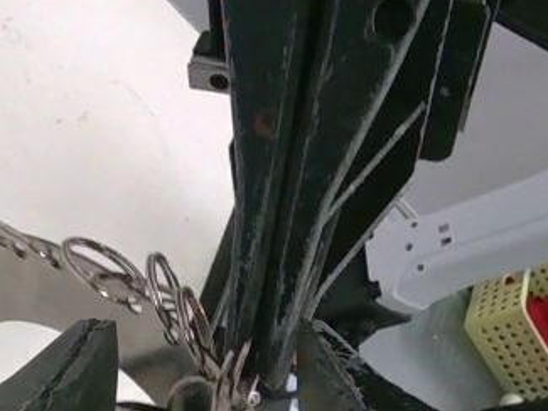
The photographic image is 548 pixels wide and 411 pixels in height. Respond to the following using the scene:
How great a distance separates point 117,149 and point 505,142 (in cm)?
46.4

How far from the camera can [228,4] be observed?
0.508 ft

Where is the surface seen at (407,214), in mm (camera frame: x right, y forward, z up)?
(170, 965, -13)

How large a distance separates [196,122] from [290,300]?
1.825ft

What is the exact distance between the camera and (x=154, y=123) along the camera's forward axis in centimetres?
65.6

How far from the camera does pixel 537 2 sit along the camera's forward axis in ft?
0.815

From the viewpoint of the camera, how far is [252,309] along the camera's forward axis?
160 mm

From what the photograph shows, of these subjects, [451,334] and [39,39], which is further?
[451,334]

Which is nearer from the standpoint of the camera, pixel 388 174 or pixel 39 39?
pixel 388 174

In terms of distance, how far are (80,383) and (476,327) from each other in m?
0.879

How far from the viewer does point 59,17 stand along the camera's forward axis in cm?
61.8

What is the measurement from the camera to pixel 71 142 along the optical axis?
577 millimetres

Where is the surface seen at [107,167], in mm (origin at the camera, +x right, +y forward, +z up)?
(-138, 597, 31)

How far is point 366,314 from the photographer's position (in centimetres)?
59.2

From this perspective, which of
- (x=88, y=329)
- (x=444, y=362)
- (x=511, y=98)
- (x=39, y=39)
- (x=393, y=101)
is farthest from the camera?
(x=444, y=362)

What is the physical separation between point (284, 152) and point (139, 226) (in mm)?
456

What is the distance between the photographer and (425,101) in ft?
0.630

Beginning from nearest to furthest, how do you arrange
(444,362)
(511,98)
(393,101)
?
(393,101), (511,98), (444,362)

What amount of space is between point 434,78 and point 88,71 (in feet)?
1.586

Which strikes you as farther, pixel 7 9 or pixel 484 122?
pixel 484 122

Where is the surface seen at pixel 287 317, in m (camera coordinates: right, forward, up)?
(0.003, 0.160, -0.024)

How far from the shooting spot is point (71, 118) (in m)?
0.586

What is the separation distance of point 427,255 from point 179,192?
0.726 ft
